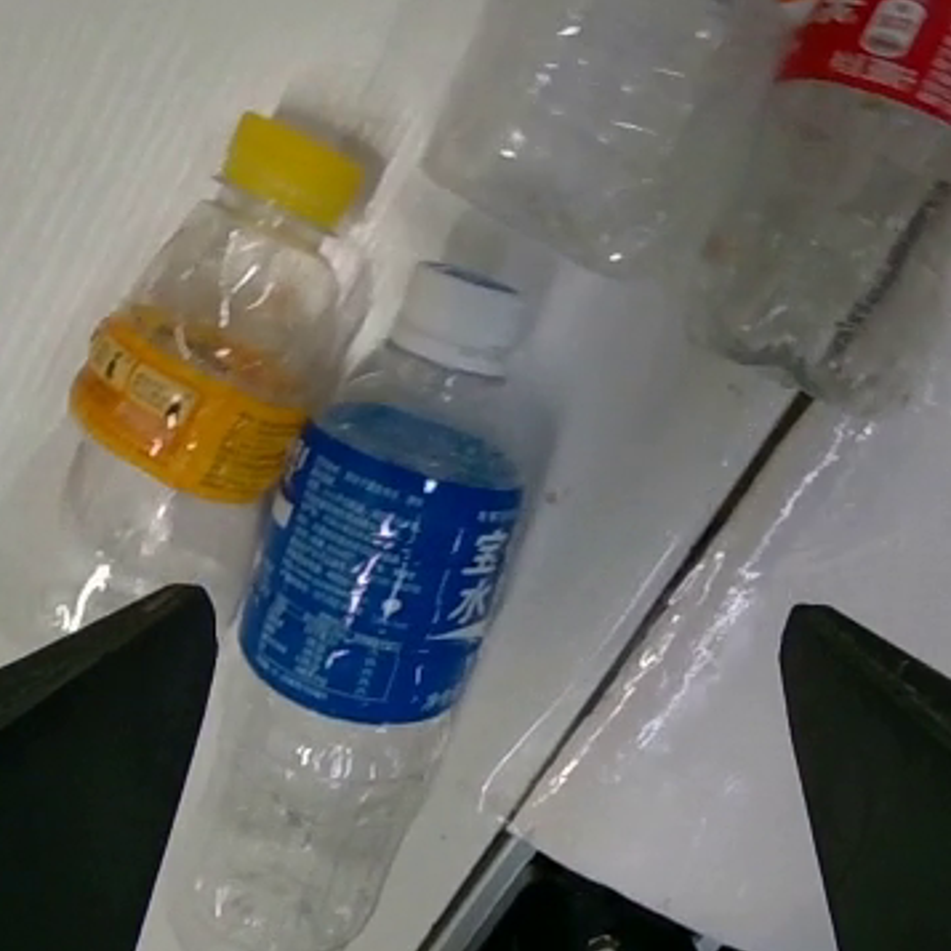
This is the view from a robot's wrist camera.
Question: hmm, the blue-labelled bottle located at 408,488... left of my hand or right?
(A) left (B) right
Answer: (A) left

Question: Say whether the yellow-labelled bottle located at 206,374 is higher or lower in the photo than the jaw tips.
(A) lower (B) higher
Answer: (B) higher

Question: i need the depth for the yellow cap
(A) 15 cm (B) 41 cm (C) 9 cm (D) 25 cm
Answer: (D) 25 cm

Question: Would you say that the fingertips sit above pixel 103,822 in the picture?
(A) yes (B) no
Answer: (A) yes

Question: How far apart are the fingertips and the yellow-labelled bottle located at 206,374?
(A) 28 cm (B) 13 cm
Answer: (B) 13 cm

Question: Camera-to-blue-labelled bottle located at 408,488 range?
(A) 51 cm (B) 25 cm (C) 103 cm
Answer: (B) 25 cm

